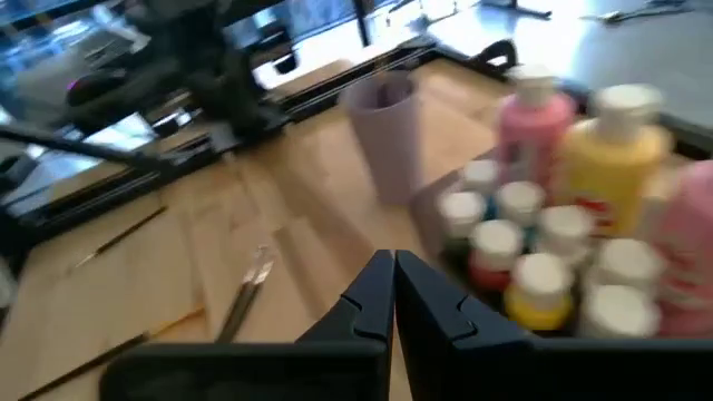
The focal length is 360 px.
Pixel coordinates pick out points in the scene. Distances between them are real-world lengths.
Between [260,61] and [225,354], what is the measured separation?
0.425 m

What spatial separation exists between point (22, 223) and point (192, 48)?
373mm

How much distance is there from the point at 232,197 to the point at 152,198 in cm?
14.5

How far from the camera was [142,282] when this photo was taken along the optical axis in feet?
1.362

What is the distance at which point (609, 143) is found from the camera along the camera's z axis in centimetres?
20.6

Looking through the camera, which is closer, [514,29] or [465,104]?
[465,104]

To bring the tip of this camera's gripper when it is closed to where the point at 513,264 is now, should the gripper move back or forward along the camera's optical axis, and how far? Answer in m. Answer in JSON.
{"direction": "forward", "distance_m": 0.116}

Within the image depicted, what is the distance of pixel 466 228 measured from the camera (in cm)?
24.7

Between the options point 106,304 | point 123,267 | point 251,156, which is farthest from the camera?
point 251,156

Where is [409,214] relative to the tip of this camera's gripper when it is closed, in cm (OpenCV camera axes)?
(4.0, -0.3, 29.0)

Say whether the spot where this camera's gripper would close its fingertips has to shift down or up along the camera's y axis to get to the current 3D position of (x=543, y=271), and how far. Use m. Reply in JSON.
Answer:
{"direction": "down", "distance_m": 0.021}

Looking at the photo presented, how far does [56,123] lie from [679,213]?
901mm

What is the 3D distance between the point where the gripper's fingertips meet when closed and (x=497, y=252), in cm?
13.1

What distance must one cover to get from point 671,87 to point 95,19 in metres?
3.744

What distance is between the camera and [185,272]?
0.412 meters

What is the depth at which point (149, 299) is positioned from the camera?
39.3 centimetres

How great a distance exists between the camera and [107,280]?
0.431 metres

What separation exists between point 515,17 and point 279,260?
10.164ft

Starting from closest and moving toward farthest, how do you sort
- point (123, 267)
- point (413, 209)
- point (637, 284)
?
point (637, 284) < point (413, 209) < point (123, 267)

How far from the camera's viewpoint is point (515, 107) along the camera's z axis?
25.3 centimetres

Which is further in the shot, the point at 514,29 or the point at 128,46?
the point at 514,29

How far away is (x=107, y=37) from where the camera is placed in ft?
3.253

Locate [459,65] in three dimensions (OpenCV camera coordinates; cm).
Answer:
(16.7, -23.6, 62.9)

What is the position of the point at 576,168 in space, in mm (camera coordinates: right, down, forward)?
(132, -19, 223)

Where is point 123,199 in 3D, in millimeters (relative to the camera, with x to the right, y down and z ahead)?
(-364, 0, 542)

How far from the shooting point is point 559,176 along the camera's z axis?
0.804 ft

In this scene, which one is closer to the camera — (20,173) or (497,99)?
(497,99)
